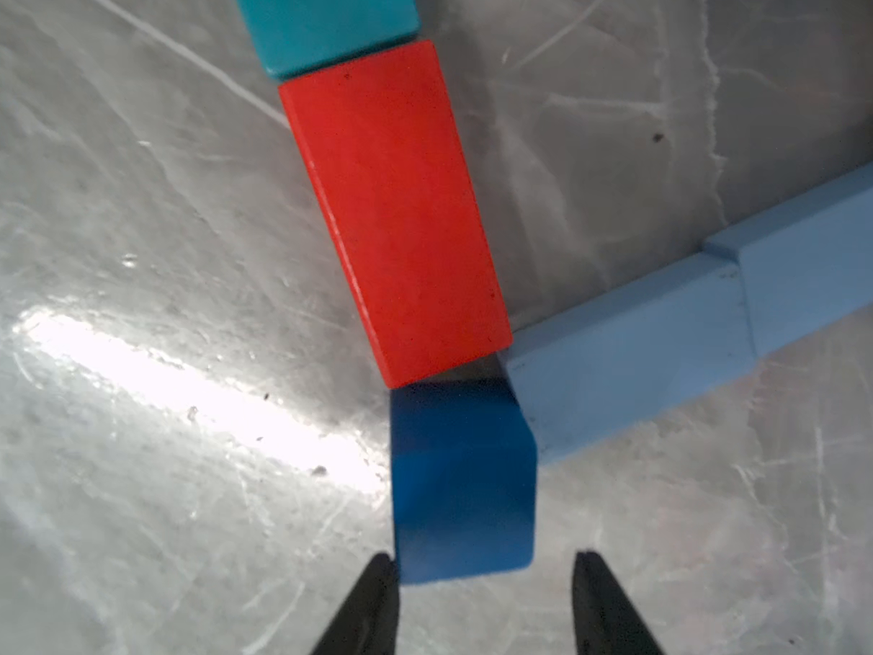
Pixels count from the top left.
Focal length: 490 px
How far forward, along the gripper's axis, is the blue cube from the tips of the jaws?
0.9 cm

Along the approach axis only, how far from the fingertips to the heart?
3.1 cm

I need to point straight at the heart. How much left/right, how much up/down?
Left 1.8 cm; up 6.3 cm

Side offset from my fingertips to the blue cube?
Left 0.5 cm

